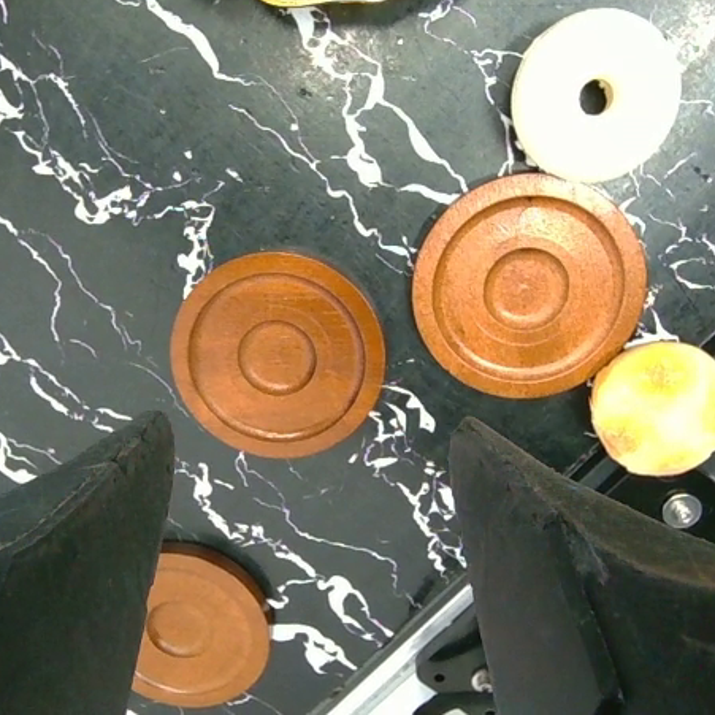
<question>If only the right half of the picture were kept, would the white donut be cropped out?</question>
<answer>No</answer>
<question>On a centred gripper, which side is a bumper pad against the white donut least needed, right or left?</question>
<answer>Left</answer>
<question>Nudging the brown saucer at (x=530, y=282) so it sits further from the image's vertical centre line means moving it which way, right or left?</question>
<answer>Right</answer>
